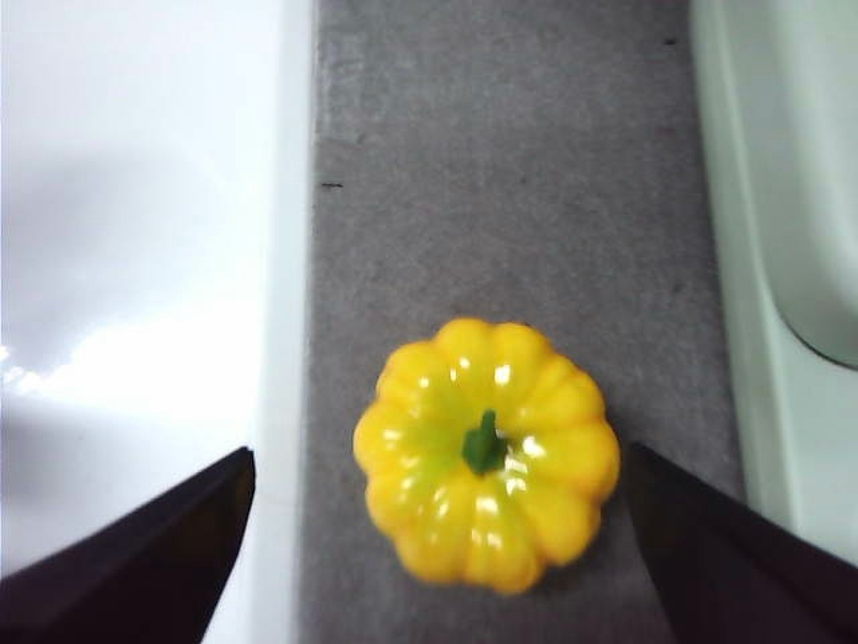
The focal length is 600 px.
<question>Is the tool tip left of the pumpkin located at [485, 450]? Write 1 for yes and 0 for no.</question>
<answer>1</answer>
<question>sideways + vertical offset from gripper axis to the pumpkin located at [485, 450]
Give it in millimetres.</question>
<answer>12 to the right, 21 down</answer>
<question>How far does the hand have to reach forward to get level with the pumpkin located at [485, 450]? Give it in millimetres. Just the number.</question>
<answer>37</answer>
